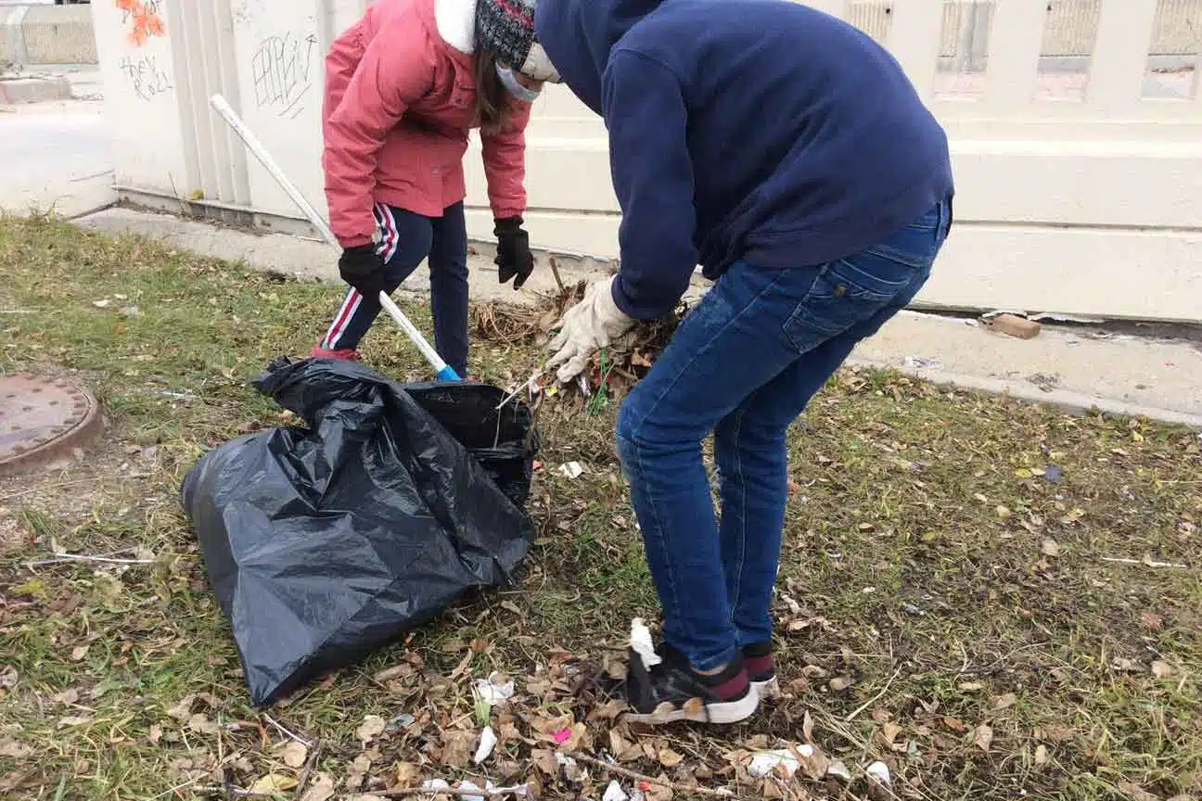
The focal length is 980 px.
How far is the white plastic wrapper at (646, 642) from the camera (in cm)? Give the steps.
Endpoints: (632, 619), (651, 667)
Physical size ≈ 11.8 cm
Apparent size = √((651 - 632)² + (667 - 619)²) = 52 px
Depth = focal length × physical size / apparent size = 980 × 11.8 / 52 = 222.4 cm
